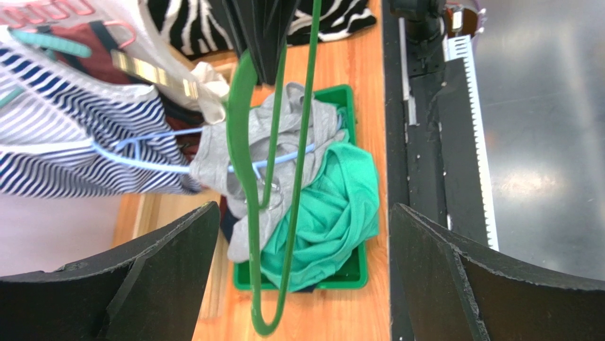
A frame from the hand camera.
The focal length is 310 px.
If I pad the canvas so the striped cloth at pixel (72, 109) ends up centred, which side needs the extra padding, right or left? Left
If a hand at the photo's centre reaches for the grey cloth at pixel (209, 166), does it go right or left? Left
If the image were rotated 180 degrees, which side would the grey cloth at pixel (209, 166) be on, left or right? Right
